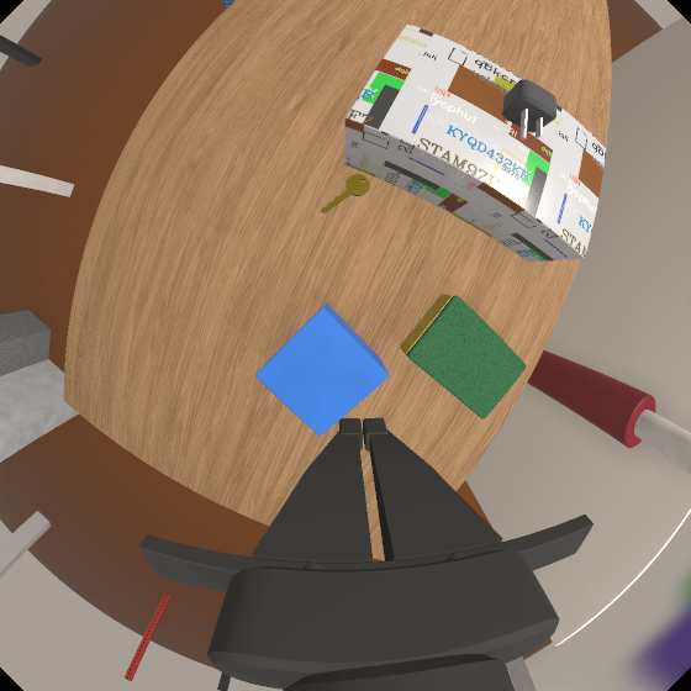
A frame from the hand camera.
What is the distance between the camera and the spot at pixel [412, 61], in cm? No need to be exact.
I'd estimate 14 centimetres.
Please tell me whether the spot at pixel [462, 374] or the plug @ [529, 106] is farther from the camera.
the spot at pixel [462, 374]
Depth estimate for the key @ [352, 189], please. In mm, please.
The key @ [352, 189] sits about 239 millimetres away.
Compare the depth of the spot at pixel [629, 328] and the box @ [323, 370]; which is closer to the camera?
The nearer one is the box @ [323, 370].
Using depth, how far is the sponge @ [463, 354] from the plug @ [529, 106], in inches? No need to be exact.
It comes to 8 inches.
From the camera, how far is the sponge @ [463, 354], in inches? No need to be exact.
The sponge @ [463, 354] sits about 9 inches away.
